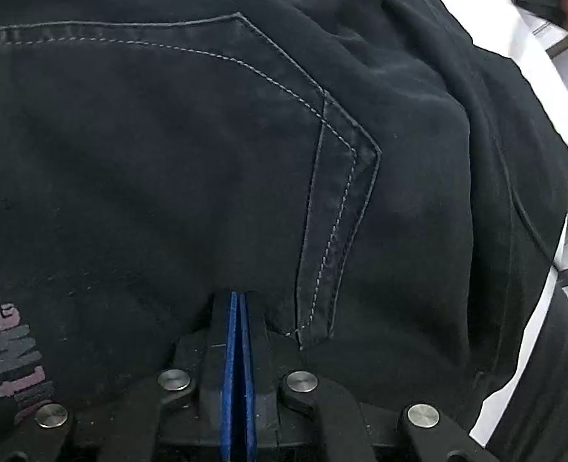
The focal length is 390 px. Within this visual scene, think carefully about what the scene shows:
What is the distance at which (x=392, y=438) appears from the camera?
0.238ft

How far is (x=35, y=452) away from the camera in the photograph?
0.174 feet

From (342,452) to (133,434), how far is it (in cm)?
3.7

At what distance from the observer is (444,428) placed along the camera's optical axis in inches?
2.69

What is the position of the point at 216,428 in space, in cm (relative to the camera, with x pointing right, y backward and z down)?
(-1.3, -7.1, 4.0)

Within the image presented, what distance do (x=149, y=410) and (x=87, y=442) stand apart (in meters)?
0.015

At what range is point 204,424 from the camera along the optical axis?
7.1cm

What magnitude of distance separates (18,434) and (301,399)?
0.059 m

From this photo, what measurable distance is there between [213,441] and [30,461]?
0.036 meters

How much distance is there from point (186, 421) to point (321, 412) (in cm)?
2.7

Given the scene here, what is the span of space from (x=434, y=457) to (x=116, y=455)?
5.7 cm

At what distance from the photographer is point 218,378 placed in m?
0.083

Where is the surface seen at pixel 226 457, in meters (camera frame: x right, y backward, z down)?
(-0.010, -0.068, 0.045)

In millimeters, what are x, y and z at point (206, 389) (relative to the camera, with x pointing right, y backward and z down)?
(-16, -79, 35)

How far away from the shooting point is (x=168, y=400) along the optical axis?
0.072 m

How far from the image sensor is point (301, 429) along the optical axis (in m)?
0.073

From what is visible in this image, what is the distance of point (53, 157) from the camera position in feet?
0.328

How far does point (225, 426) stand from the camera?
2.82 inches
